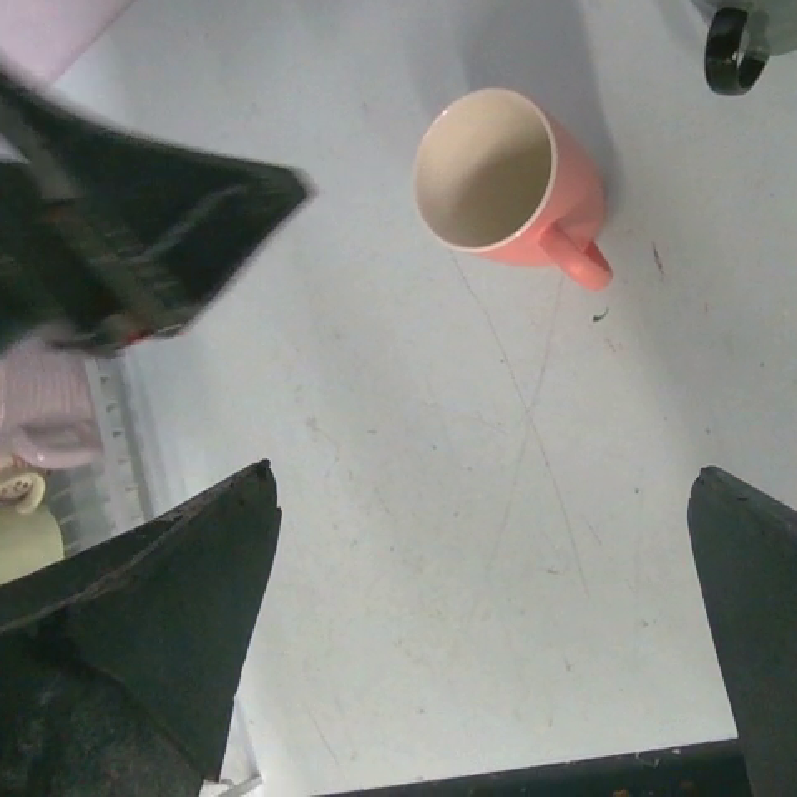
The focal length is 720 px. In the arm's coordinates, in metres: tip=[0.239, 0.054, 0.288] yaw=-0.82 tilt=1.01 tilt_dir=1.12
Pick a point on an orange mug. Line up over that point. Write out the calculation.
Orange mug: at (510, 198)
Going straight down, the gripper lands at: (738, 437)
Error right in the picture ≈ -0.130 m
Error up in the picture ≈ 0.144 m
Picture right, in the arm's axes = (cos(yaw), sin(yaw)) = (cos(-0.82), sin(-0.82)) = (0.682, -0.731)
Picture up, in the arm's axes = (-sin(yaw), cos(yaw)) = (0.731, 0.682)
Move = error right × picture right + error up × picture up = -0.130 × (0.682, -0.731) + 0.144 × (0.731, 0.682) = (0.017, 0.193) m
Target = tip + move = (0.239, 0.054) + (0.017, 0.193) = (0.256, 0.247) m
Distance to move = √(0.017² + 0.193²) = 0.194 m
Lined up already (within 0.02 m)? 0.194 ≥ 0.02, so no
